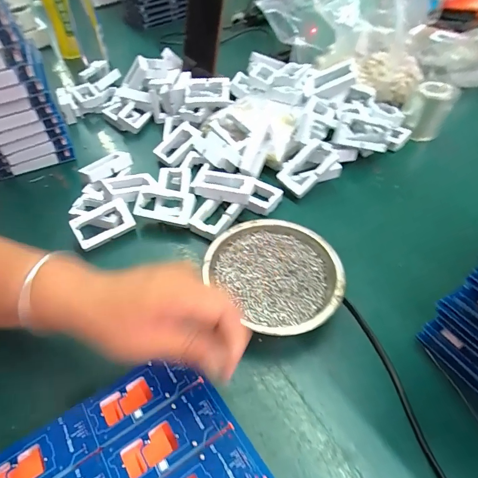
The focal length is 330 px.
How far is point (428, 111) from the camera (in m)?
0.451
